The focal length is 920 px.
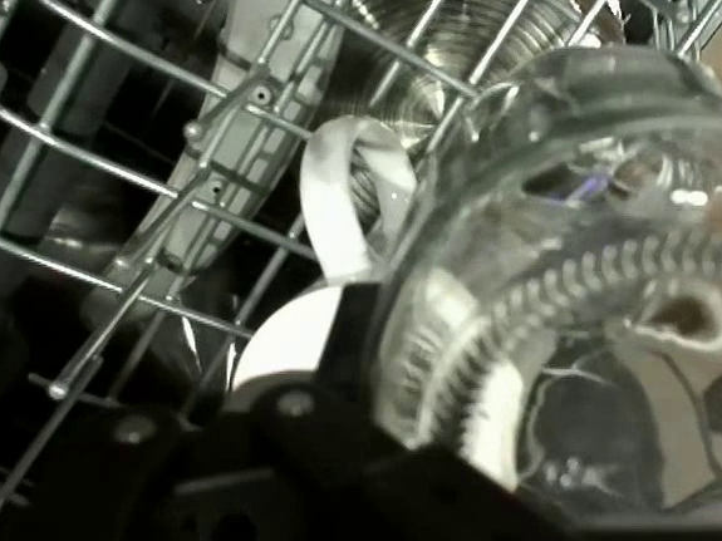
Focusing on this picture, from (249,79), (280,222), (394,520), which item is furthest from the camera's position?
(280,222)

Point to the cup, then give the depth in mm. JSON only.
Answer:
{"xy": [285, 338], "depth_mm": 249}

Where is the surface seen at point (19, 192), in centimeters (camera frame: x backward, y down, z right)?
(-31.6, -2.6, -11.2)

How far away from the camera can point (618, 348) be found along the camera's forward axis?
0.130 meters

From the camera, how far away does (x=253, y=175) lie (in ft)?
1.179

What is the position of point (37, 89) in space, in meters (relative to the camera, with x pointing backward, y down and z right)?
(-0.312, -0.060, -0.106)

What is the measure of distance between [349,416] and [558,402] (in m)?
0.035

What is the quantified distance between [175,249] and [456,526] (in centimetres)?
29.8

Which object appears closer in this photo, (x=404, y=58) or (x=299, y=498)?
(x=299, y=498)

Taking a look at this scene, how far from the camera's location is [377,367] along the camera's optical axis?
13.5 centimetres

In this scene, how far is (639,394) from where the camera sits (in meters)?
0.132

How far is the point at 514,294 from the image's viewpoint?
0.403 feet

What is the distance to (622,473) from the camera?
13.3 cm

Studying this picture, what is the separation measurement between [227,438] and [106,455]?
0.049 feet

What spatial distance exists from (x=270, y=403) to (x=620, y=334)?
0.164 feet

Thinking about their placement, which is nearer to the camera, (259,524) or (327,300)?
(259,524)

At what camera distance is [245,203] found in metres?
0.365

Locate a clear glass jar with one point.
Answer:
(692, 193)

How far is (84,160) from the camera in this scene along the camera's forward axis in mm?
309
